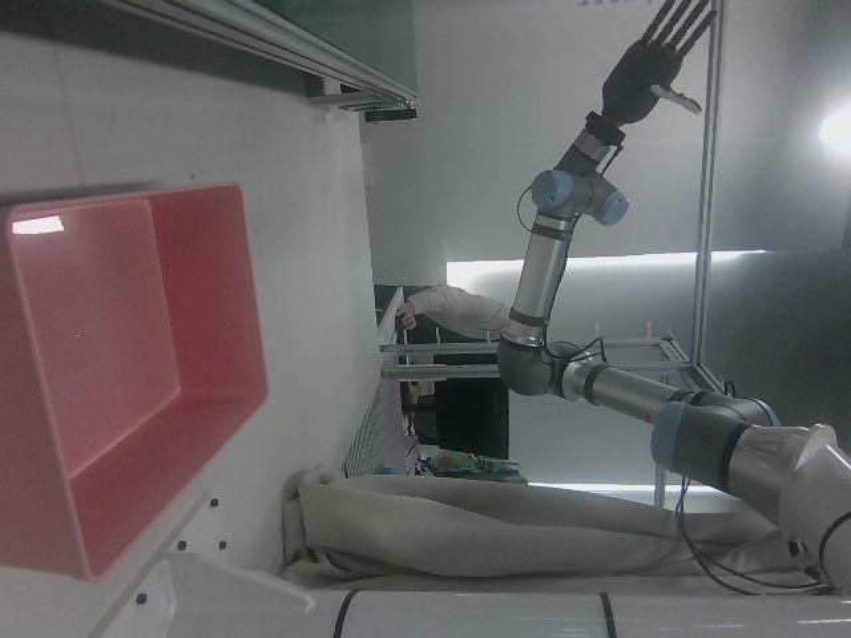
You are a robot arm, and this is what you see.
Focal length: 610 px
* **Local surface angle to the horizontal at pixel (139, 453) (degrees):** 87
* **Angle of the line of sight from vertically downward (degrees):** 83
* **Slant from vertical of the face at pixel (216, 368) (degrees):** 1
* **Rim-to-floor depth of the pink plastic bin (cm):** 9.6
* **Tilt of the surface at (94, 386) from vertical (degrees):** 89
